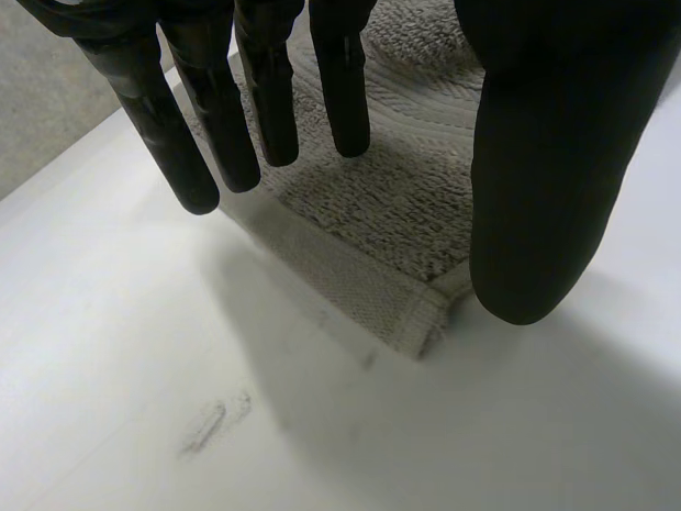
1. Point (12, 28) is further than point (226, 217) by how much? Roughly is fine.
109mm.
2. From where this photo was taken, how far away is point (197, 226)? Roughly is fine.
393mm.
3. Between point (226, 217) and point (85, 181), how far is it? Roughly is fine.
229mm.
